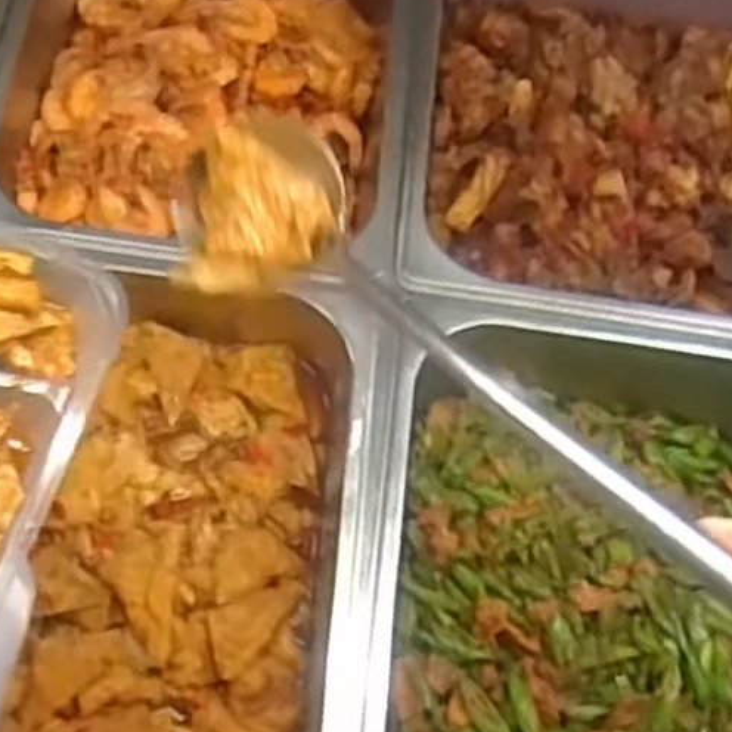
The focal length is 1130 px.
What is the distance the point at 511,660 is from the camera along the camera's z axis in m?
0.61

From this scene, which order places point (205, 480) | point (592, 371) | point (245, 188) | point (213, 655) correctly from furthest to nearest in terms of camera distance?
1. point (592, 371)
2. point (205, 480)
3. point (213, 655)
4. point (245, 188)

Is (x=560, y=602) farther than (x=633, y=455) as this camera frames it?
No

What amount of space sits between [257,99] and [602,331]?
0.924ft

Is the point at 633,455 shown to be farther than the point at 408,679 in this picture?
Yes

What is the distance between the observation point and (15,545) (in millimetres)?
387

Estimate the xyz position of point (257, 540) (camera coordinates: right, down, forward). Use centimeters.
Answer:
(-6.2, 10.0, 64.4)

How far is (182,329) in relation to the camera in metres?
0.72

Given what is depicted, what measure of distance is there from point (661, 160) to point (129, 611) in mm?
443

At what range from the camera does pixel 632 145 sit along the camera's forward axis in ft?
2.54

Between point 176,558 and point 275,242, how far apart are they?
21.3 cm

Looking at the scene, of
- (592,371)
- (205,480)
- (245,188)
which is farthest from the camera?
(592,371)

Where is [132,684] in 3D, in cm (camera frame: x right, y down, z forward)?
(-12.5, 17.0, 59.6)

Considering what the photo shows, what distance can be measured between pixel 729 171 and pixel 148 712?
51.2 cm

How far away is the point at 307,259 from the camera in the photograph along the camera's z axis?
0.48 meters

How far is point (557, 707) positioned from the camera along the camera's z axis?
1.983ft

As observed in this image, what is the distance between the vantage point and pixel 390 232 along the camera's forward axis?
697 millimetres

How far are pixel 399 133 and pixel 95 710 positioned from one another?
1.304 feet

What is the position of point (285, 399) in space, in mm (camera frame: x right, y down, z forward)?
(-50, 21, 699)

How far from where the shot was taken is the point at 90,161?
73.6 centimetres

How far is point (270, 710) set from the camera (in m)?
0.61

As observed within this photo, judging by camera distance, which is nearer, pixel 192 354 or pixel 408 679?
pixel 408 679

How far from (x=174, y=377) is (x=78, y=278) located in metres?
0.26
